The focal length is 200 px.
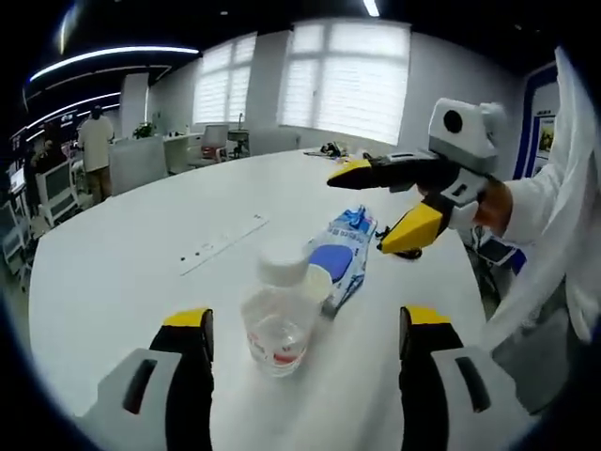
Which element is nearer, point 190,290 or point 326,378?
point 326,378

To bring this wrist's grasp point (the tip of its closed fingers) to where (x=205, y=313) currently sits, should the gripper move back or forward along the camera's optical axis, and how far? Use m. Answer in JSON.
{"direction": "back", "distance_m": 0.031}

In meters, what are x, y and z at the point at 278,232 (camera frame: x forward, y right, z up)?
(0.458, -0.066, -0.021)

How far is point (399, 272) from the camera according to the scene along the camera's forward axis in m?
0.380

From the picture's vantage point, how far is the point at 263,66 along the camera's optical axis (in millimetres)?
2334

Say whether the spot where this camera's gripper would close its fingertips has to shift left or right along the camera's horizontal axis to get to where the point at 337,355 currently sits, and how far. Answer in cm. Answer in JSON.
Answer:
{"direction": "right", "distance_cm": 4.3}

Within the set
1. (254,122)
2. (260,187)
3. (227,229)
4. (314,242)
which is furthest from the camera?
(254,122)

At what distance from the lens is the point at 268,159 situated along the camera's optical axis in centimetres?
115.6

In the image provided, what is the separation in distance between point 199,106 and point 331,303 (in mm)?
4593

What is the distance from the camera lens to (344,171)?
0.195 m

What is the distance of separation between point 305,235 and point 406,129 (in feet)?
7.150

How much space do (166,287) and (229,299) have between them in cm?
11.7

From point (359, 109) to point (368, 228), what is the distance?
2.166 meters

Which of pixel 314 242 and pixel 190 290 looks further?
pixel 314 242

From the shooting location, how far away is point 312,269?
0.245m

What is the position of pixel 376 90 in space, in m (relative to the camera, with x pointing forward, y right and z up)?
(1.885, 0.836, 1.596)

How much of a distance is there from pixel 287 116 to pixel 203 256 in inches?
106.45

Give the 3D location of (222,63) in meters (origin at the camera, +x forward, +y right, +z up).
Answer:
(2.617, -1.632, 3.087)

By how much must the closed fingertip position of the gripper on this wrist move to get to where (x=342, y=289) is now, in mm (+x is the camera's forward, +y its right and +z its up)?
(181, 60, -57)

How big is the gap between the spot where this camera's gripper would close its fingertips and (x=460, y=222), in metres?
0.141

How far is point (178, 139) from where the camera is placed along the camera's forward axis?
2.610m

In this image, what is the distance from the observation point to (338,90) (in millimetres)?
2087

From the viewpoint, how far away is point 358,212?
546 mm

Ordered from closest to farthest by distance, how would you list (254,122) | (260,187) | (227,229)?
(227,229)
(260,187)
(254,122)

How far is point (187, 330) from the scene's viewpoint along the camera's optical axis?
0.072m

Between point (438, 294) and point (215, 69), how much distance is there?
4511 mm

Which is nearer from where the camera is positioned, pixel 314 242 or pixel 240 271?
pixel 240 271
